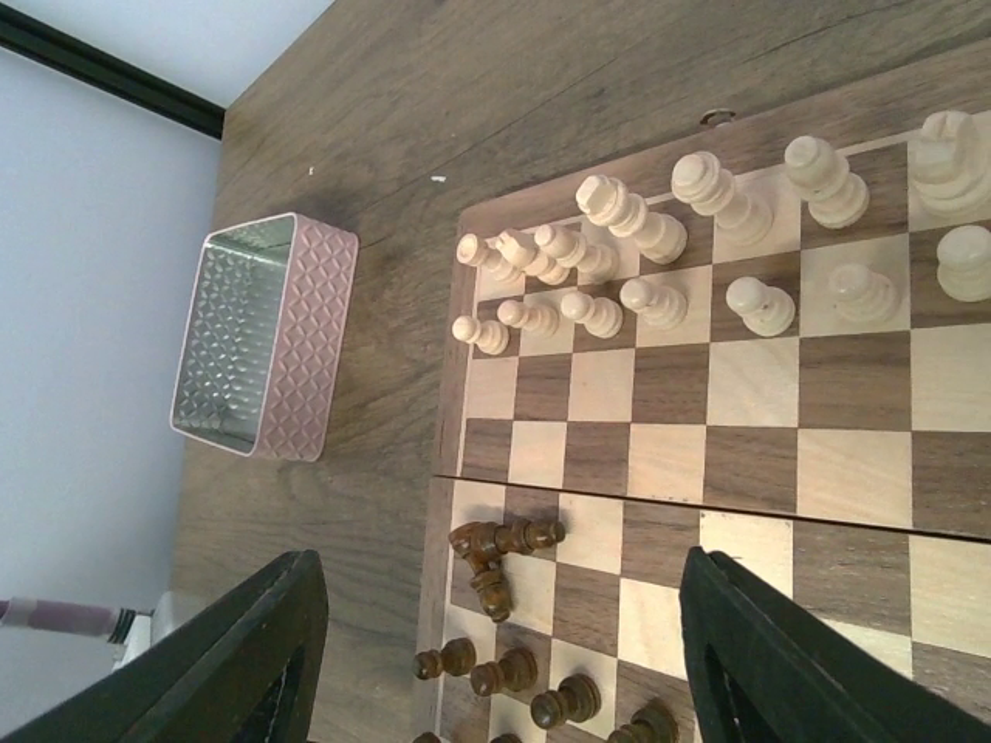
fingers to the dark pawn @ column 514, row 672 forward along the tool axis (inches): 3.8
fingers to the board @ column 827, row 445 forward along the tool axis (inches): 3.5
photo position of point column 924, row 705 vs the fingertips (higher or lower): lower
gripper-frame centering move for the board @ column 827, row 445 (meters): right: 0.101; down: 0.028
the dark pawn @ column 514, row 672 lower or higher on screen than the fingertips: lower
